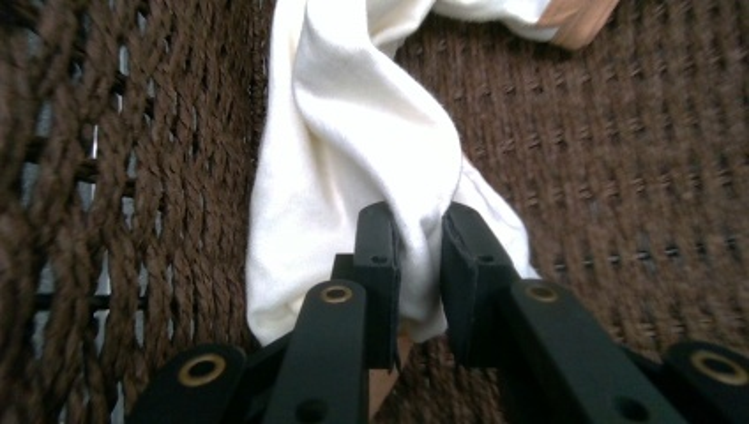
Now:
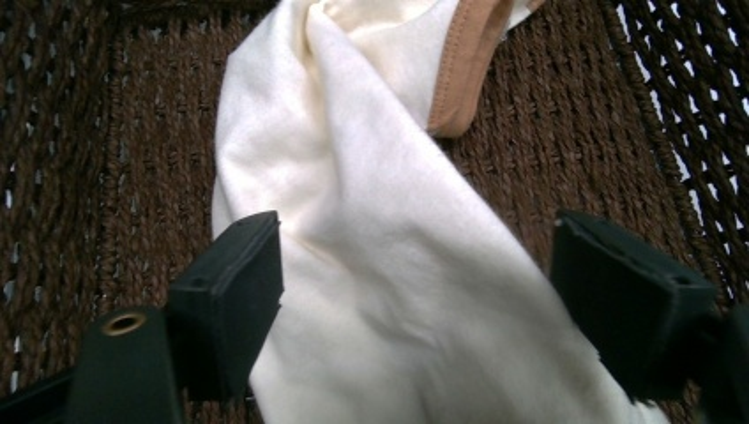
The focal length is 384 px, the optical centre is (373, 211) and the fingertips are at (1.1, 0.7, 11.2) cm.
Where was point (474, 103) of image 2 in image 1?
[605, 13]
